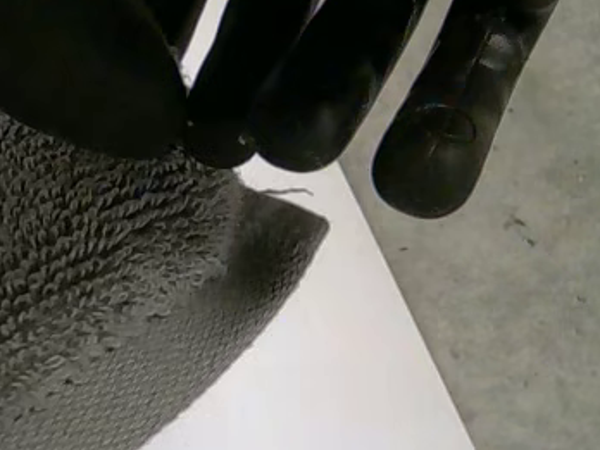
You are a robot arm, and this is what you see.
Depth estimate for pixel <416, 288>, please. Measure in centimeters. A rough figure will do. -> 58 centimeters.
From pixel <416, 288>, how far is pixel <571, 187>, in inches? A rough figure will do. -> 6 inches.
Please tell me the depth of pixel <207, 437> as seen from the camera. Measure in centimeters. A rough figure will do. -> 28 centimeters.
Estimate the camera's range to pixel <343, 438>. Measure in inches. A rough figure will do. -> 15 inches.
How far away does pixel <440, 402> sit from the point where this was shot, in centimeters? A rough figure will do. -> 56 centimeters.
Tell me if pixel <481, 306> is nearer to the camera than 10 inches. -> Nope.
